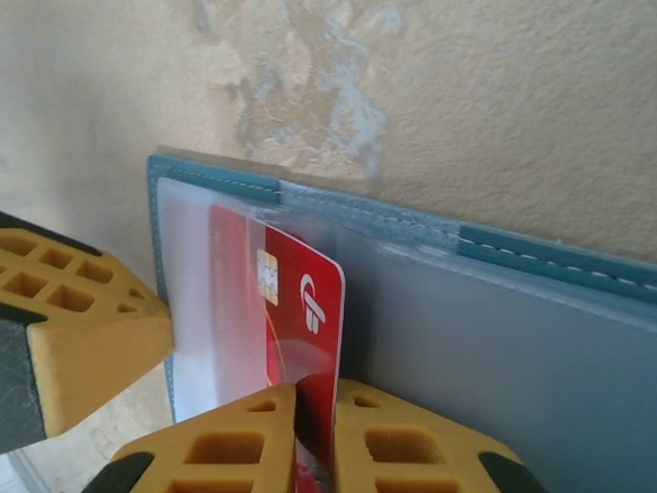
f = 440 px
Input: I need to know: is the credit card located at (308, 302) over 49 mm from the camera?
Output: Yes
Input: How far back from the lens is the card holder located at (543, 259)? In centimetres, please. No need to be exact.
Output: 7 cm
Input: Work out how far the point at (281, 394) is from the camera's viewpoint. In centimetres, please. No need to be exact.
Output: 8 cm
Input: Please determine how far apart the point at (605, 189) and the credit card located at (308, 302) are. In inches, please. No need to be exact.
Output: 2 in
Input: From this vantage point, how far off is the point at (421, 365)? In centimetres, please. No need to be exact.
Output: 8 cm
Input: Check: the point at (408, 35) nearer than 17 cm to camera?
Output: Yes
